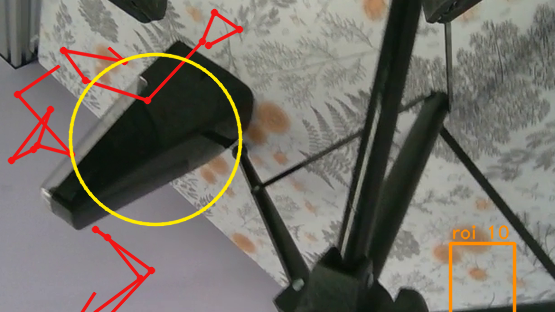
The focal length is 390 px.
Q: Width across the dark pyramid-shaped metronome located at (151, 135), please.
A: 9.1 centimetres
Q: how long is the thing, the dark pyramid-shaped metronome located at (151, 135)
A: 20.4 centimetres
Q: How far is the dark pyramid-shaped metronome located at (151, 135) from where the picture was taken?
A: 35.4 centimetres
